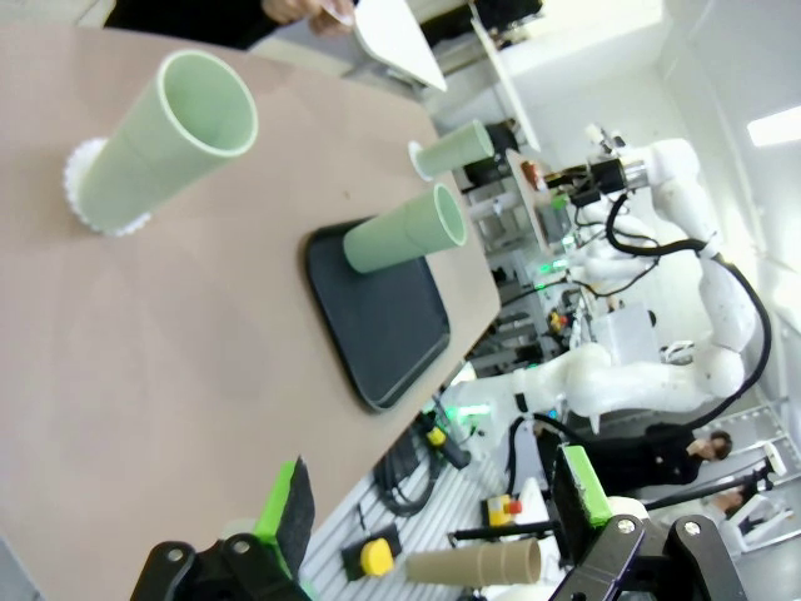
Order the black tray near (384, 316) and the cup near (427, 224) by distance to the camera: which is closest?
cup
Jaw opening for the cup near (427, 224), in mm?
69
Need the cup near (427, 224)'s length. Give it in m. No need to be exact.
0.17
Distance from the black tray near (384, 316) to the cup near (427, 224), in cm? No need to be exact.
18
